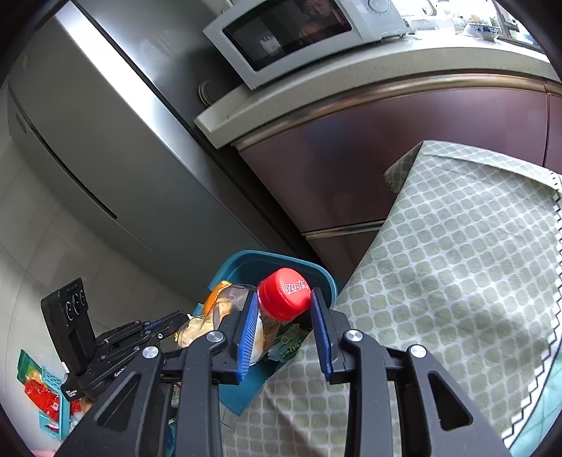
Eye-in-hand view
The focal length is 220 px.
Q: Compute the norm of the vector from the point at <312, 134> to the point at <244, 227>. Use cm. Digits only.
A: 25.8
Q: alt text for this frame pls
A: Robot gripper holding a red item above a blue bin in a kitchen, beside a cloth-covered table.
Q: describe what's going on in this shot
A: A gripper with dark fingers is holding a red object over a blue bin that has some packets in it. A table with a patterned cloth is on the right, and a gray fridge and a counter with a microwave are behind. Another black gripper or tool shows at the lower left, near a small blue basket.
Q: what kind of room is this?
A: It looks like a kitchen, with a microwave on a counter and a large fridge.
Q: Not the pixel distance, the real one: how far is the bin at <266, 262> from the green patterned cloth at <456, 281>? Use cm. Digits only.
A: 23.2
